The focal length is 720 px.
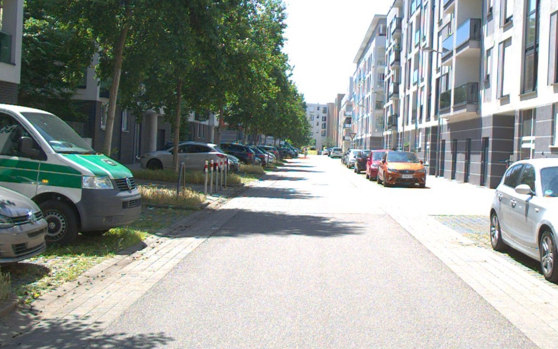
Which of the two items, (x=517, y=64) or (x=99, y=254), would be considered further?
(x=517, y=64)

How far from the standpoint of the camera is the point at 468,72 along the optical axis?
3589 centimetres

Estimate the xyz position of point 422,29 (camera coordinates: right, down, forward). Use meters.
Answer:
(10.48, -10.07, 51.49)

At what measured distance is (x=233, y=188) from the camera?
2548 centimetres

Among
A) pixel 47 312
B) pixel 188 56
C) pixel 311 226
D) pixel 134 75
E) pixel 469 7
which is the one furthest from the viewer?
pixel 469 7

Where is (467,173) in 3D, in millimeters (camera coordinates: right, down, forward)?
(9435, -20, 35358)

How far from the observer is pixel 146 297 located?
24.0 ft

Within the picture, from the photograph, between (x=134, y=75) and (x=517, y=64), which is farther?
(x=517, y=64)

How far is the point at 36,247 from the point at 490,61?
26175mm

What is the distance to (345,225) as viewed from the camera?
14.4m

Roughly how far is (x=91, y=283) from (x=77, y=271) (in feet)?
1.44

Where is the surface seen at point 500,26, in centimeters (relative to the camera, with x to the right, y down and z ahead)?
(931, -593, 2938)

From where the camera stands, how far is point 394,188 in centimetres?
2735

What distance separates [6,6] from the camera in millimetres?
25056

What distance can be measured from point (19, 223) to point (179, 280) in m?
1.81

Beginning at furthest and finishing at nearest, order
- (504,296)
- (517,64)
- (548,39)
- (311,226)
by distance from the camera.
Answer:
(517,64)
(548,39)
(311,226)
(504,296)

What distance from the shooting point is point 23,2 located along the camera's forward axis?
25316 millimetres

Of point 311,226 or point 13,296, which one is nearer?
point 13,296

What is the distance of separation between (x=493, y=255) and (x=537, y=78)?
600 inches

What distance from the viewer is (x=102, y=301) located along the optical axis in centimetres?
726

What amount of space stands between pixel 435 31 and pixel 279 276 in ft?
130

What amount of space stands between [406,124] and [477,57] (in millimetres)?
22400

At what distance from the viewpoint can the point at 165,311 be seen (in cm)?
681
